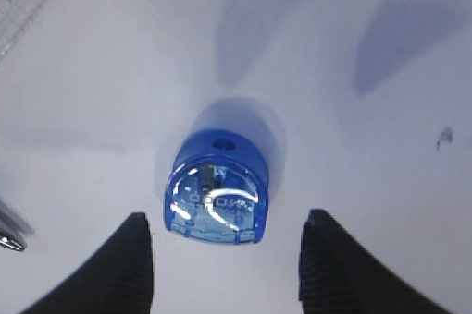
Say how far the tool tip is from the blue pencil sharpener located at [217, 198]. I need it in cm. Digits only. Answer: 3.1
